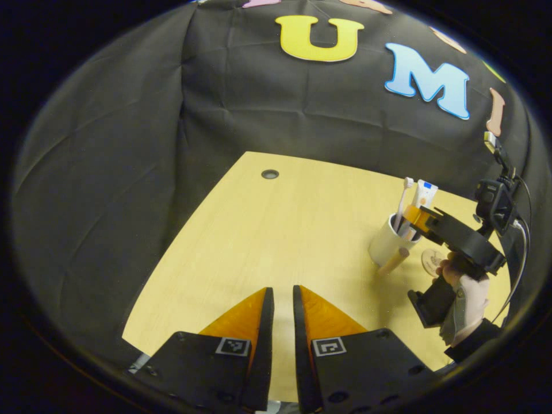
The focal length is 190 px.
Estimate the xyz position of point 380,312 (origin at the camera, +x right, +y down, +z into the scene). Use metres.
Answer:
(0.185, 0.212, 0.231)

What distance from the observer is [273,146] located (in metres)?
0.776

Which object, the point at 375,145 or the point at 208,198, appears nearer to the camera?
the point at 208,198

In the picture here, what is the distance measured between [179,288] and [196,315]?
0.222ft

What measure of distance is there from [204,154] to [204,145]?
0.059 metres

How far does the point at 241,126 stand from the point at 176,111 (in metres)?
0.359

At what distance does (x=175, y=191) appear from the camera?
2.878 feet

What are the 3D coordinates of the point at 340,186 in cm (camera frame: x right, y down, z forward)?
(19.5, -7.1, 52.9)

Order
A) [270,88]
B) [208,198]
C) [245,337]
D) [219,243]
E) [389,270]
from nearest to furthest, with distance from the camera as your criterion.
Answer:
[245,337] → [389,270] → [219,243] → [208,198] → [270,88]

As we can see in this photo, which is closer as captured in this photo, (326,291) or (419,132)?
(326,291)

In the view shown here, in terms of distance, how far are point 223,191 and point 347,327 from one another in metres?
0.480

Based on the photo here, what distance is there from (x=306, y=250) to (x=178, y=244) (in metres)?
0.272

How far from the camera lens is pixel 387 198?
488mm

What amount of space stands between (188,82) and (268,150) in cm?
58.0

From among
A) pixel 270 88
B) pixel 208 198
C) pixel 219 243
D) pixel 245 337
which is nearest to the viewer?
pixel 245 337

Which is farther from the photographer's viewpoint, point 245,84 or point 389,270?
point 245,84

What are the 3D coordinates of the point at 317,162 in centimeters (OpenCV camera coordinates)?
(15.7, -19.1, 65.6)

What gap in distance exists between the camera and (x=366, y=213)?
43.4cm

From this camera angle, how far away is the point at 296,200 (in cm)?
47.1

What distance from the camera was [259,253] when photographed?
33.9 cm

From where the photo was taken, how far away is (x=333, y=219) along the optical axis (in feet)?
1.357

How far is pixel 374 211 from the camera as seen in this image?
441mm

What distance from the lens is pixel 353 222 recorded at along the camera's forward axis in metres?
0.408
